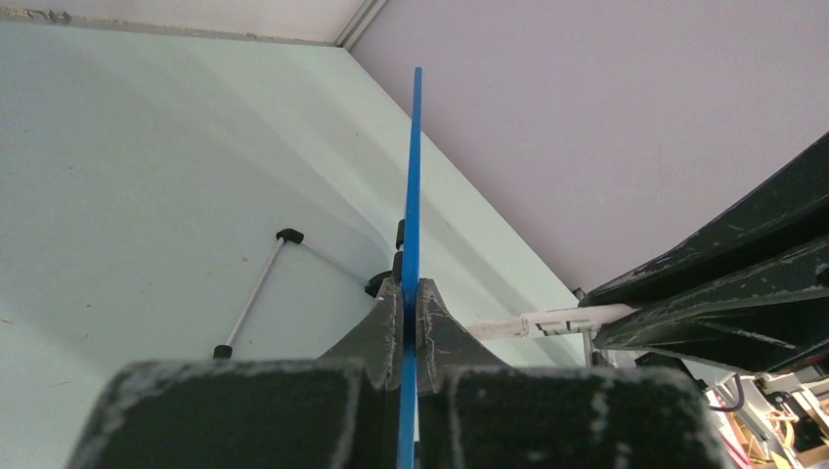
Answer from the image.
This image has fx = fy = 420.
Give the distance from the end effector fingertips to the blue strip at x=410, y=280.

0.5in

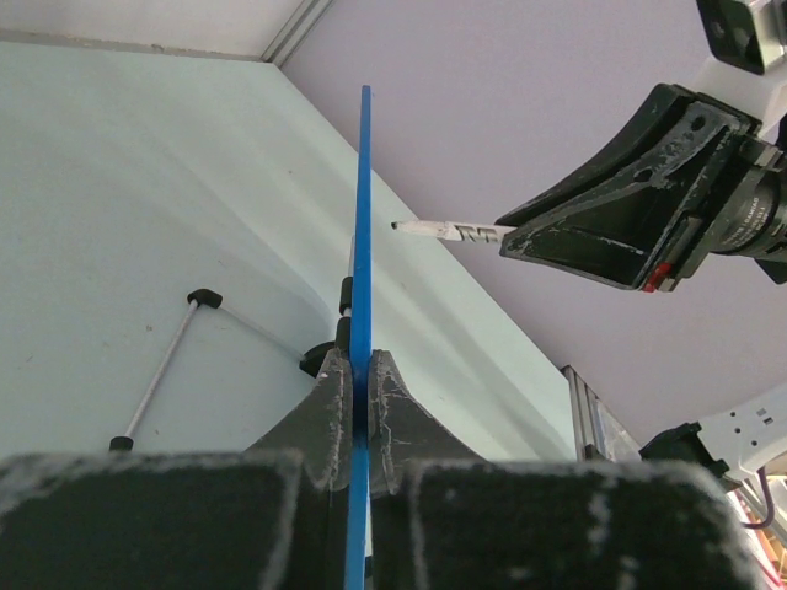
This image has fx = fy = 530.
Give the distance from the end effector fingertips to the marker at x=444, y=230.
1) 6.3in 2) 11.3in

1

